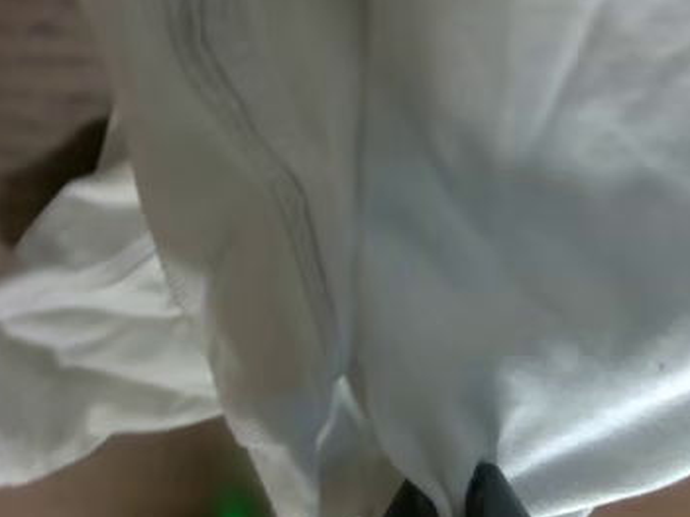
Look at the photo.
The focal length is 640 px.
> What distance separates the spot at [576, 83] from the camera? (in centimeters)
~13.9 cm
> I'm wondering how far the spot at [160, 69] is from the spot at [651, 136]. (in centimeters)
~11.2 cm
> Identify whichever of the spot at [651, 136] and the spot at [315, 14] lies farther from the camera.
the spot at [651, 136]
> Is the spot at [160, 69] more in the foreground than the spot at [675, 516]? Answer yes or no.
yes
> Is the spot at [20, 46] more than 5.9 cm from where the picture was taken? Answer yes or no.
yes
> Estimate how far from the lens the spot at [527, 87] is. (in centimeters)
~13.8 cm
